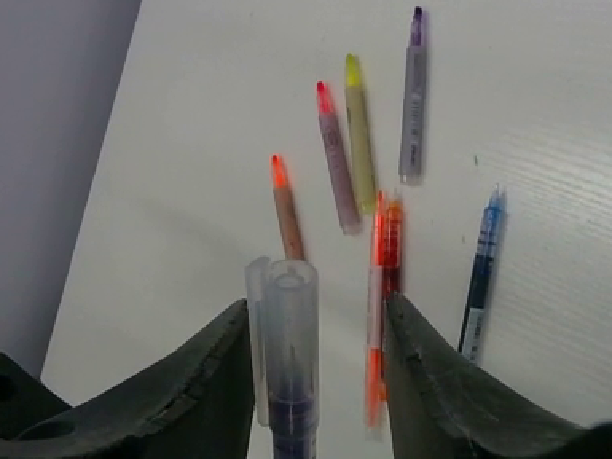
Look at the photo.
Need the left-right offset of the blue pen at (472, 329) wrt the fingertips.
Answer:
right 0.072 m
Tell me whether the grey pen at (411, 139) sits left of the fingers.
Answer:
no
Tell me how much farther the gripper must advance to line up with the orange pen at (373, 368).
Answer:
0.091 m
Sideways distance, fingertips to the orange pen at (373, 368)?
Answer:
right 0.024 m
